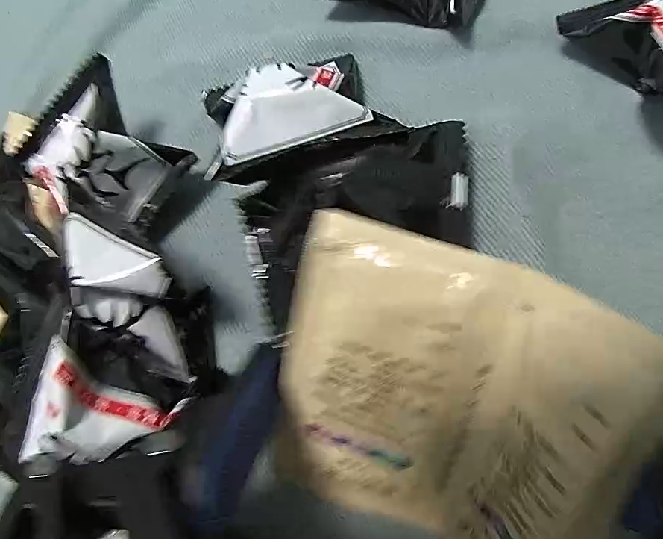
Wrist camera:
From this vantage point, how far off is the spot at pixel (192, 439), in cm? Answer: 7.7 cm, roughly.
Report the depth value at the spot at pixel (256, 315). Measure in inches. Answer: The spot at pixel (256, 315) sits about 4.6 in away.
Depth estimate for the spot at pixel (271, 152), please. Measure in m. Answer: Somewhere near 0.102 m.
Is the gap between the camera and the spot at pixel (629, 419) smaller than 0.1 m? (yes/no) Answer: Yes.
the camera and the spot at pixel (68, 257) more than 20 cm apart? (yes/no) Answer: No.
